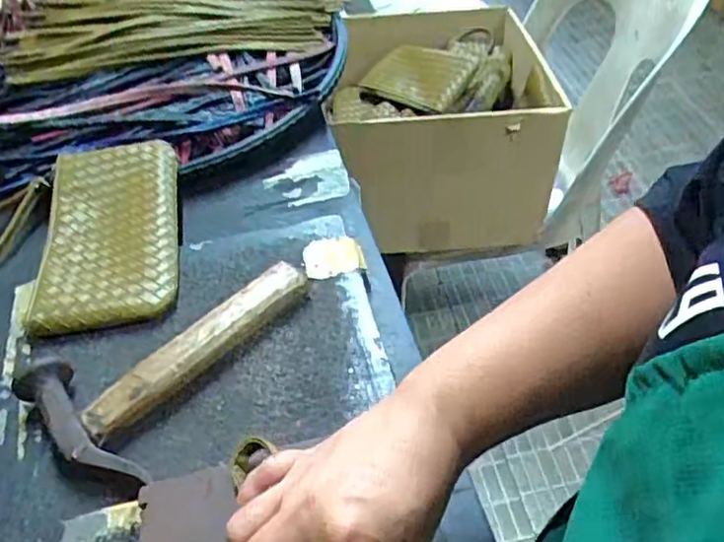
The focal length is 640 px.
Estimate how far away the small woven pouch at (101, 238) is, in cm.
54.3
